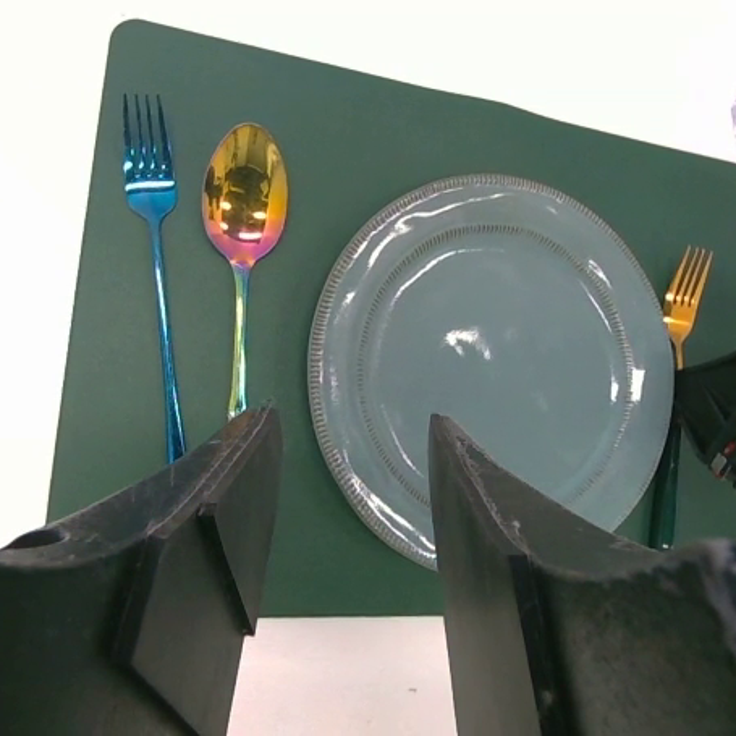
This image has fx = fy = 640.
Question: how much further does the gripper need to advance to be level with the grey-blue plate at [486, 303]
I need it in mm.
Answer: 168 mm

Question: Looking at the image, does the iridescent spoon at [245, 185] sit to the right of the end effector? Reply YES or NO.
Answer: NO

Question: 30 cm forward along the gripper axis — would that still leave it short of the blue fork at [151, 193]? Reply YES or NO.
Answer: NO

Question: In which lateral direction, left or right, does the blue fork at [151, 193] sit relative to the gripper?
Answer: Left

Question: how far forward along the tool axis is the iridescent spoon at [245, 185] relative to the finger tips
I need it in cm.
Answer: 17.4 cm

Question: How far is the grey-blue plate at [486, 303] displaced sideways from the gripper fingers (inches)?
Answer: 2.6 in to the right

